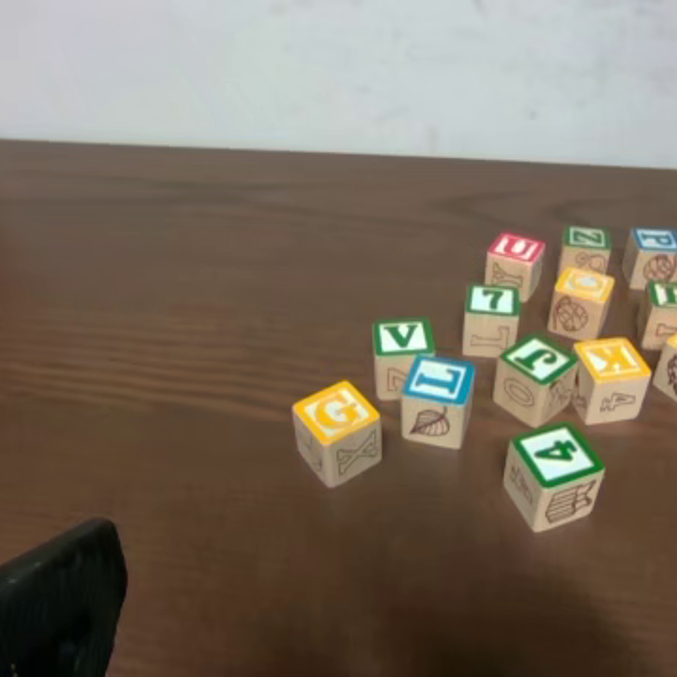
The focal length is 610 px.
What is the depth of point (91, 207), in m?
0.496
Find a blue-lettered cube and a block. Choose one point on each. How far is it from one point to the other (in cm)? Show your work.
Blue-lettered cube: pixel (437, 395), depth ≈ 28.3 cm
Block: pixel (553, 471), depth ≈ 24.9 cm
Difference in the image plane ≈ 5.4 cm
Depth difference = 28.3 - 24.9 = 3.4 cm
Straight-line distance = sqrt(difference in the image plane^2 + depth difference^2) = sqrt(5.4^2 + 3.4^2) = 6.4 cm
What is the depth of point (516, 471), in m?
0.263
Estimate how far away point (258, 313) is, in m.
0.384
